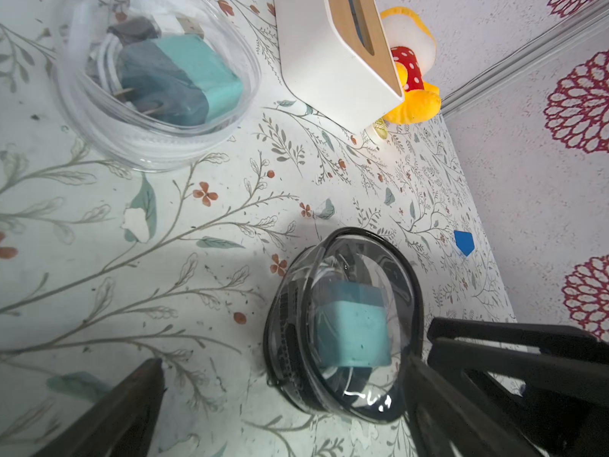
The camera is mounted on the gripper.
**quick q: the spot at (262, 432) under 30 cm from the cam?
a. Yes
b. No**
a

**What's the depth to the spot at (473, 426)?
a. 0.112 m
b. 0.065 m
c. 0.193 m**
b

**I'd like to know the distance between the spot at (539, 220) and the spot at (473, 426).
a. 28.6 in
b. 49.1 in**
a

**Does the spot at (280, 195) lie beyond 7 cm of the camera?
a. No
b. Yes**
b

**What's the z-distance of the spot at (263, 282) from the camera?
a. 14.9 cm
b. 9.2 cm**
a

